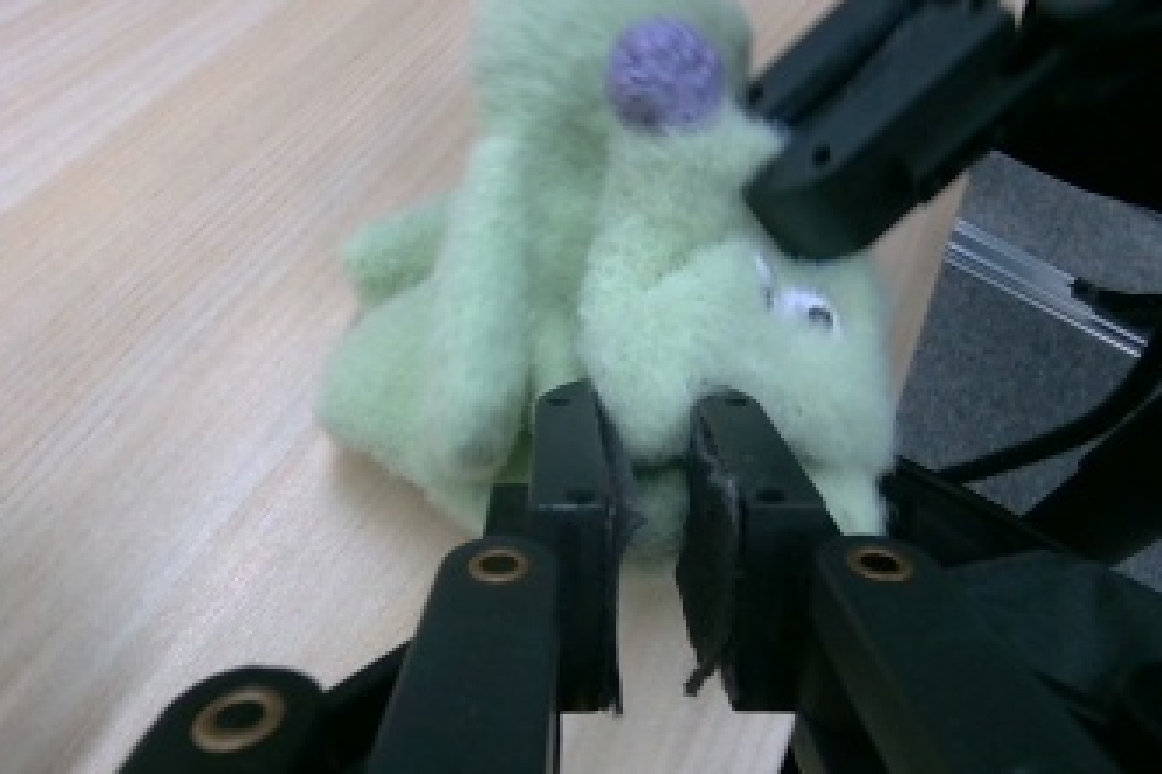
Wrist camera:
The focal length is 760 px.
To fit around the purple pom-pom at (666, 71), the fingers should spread 0.5 inches.
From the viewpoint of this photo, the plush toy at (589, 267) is 3.9 inches away.
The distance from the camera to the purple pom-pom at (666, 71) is 3.4 inches.
